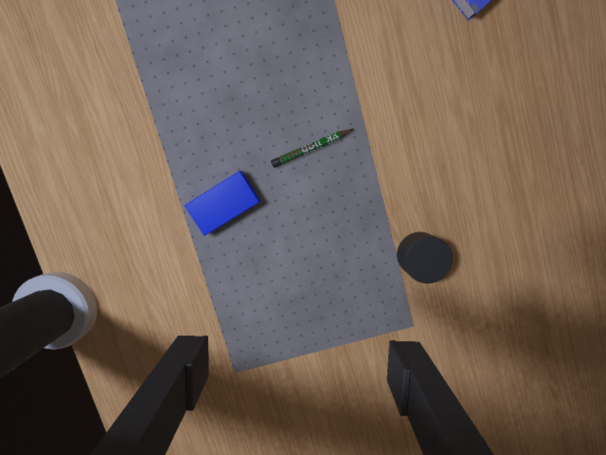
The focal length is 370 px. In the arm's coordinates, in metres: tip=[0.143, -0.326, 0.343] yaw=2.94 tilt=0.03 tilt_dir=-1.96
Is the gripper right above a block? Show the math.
Block: pixel (222, 203)
Where the gripper would land: (300, 234)
Gap right in the image ≈ -0.087 m
Gap up in the image ≈ 0.036 m
Image right, in the arm's axes = (cos(yaw), sin(yaw)) = (cos(2.94), sin(2.94)) = (-0.980, 0.200)
Image up, in the arm's axes = (-sin(yaw), cos(yaw)) = (-0.200, -0.980)
Move = gap right × image right + gap up × image up = -0.087 × (-0.980, 0.200) + 0.036 × (-0.200, -0.980) = (0.078, -0.053) m
Goal = tip + move = (0.143, -0.326) + (0.078, -0.053) = (0.221, -0.379) m
Distance to move = √(0.078² + (-0.053)²) = 0.094 m
Lined up (within 0.02 m)? 0.094 ≥ 0.02, so no
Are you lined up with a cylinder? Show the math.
Cylinder: pixel (424, 257)
Where the gripper would land: (300, 234)
Gap right in the image ≈ 0.136 m
Gap up in the image ≈ -0.017 m
Image right, in the arm's axes = (cos(yaw), sin(yaw)) = (cos(2.94), sin(2.94)) = (-0.980, 0.200)
Image up, in the arm's axes = (-sin(yaw), cos(yaw)) = (-0.200, -0.980)
Move = gap right × image right + gap up × image up = 0.136 × (-0.980, 0.200) + (-0.017) × (-0.200, -0.980) = (-0.130, 0.044) m
Goal = tip + move = (0.143, -0.326) + (-0.130, 0.044) = (0.013, -0.282) m
Distance to move = √((-0.130)² + 0.044²) = 0.137 m
Lined up (within 0.02 m)? 0.137 ≥ 0.02, so no
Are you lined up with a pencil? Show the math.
Pencil: pixel (310, 148)
Where the gripper would land: (300, 234)
Gap right in the image ≈ 0.008 m
Gap up in the image ≈ 0.100 m
Image right, in the arm's axes = (cos(yaw), sin(yaw)) = (cos(2.94), sin(2.94)) = (-0.980, 0.200)
Image up, in the arm's axes = (-sin(yaw), cos(yaw)) = (-0.200, -0.980)
Move = gap right × image right + gap up × image up = 0.008 × (-0.980, 0.200) + 0.100 × (-0.200, -0.980) = (-0.028, -0.096) m
Goal = tip + move = (0.143, -0.326) + (-0.028, -0.096) = (0.115, -0.422) m
Distance to move = √((-0.028)² + (-0.096)²) = 0.100 m
Lined up (within 0.02 m)? 0.100 ≥ 0.02, so no
